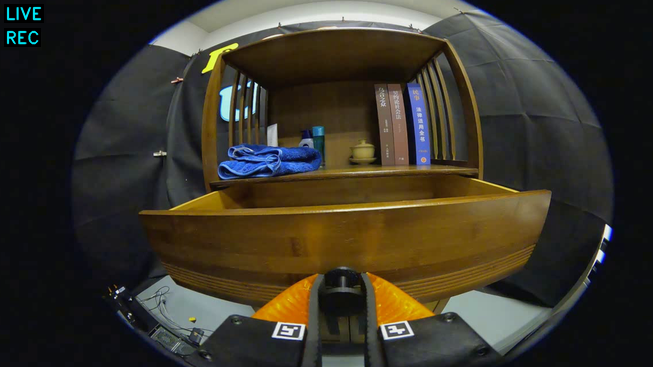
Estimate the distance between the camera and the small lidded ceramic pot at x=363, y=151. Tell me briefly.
Depth: 53.4 centimetres.
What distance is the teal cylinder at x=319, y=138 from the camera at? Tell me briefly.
The camera is 55.2 centimetres from the teal cylinder at x=319, y=138.
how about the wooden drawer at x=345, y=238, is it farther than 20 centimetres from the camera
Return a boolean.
false
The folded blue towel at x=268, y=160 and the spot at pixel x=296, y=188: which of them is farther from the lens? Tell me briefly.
The spot at pixel x=296, y=188, I'd say.
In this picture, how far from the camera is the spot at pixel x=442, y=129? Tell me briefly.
Roughly 39.1 centimetres from the viewpoint.
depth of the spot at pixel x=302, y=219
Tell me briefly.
I'd say 13.1 centimetres.
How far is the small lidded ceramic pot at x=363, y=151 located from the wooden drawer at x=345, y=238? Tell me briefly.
44.1 centimetres
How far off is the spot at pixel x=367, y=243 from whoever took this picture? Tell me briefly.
13.0 centimetres.
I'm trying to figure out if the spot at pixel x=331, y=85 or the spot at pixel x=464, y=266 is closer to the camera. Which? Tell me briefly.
The spot at pixel x=464, y=266 is nearer.
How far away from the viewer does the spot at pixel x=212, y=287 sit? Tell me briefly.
15.0 centimetres or so.
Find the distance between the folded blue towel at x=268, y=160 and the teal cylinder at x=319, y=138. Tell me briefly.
About 26.3 centimetres.
